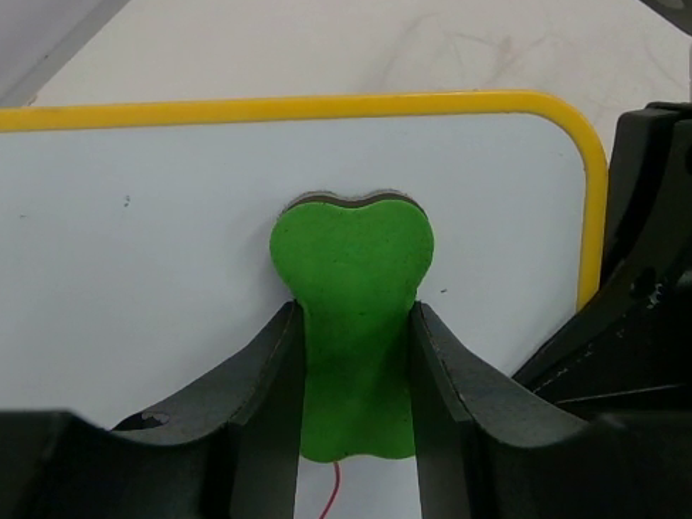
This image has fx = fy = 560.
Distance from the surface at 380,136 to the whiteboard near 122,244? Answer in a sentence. They're about 7.6 cm apart.
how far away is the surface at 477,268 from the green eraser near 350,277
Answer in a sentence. It comes to 4.0 cm.
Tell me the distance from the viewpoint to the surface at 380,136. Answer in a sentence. It's about 14.5 cm away.
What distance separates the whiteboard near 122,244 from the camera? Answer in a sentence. Its depth is about 15.3 cm.
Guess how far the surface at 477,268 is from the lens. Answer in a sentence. That's 15.5 cm.
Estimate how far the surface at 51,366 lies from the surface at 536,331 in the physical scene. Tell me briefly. About 14.1 cm apart.
